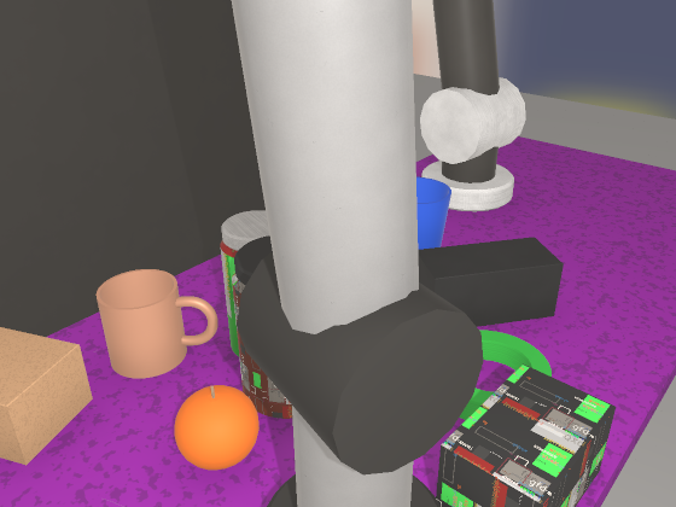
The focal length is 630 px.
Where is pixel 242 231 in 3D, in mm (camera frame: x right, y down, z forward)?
(-86, -20, 571)

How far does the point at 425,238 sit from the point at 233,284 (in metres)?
0.267

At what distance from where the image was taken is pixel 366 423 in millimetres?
301

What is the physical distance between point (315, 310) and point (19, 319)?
2.709 feet

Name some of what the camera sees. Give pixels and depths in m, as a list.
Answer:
- mug (149,327): 0.585 m
- box (523,458): 0.424 m

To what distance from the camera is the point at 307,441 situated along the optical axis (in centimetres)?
35.3

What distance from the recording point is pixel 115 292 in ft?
2.053

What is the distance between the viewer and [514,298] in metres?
0.669

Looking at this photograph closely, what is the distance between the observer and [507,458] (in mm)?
424

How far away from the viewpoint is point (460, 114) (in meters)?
0.880

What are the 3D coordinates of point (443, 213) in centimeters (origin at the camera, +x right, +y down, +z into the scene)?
(11.8, -4.5, 70.2)

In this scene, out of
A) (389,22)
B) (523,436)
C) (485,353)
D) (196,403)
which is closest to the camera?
(389,22)

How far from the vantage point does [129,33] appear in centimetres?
96.3

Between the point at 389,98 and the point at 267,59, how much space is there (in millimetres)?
50

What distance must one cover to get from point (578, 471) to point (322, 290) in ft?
0.874

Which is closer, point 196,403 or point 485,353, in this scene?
point 196,403

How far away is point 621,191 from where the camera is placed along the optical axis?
1002 millimetres

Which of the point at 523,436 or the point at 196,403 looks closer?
the point at 523,436
